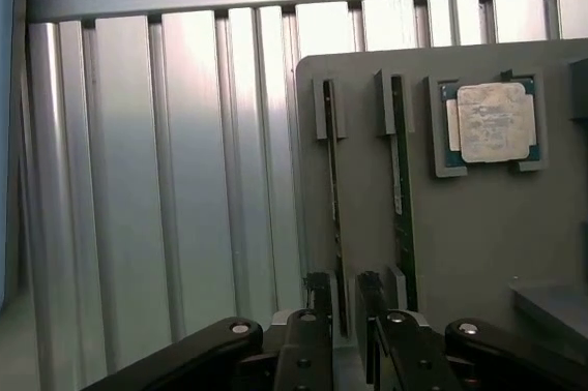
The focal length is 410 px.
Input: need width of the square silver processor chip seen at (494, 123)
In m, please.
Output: Roughly 0.042 metres.
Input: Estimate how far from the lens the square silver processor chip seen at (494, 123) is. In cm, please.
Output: Roughly 22.3 centimetres.
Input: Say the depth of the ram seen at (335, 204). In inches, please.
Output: Roughly 9.0 inches.
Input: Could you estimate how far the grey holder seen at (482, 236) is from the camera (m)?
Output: Roughly 0.236 metres.
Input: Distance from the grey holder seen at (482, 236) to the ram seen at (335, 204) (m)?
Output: Roughly 0.088 metres.
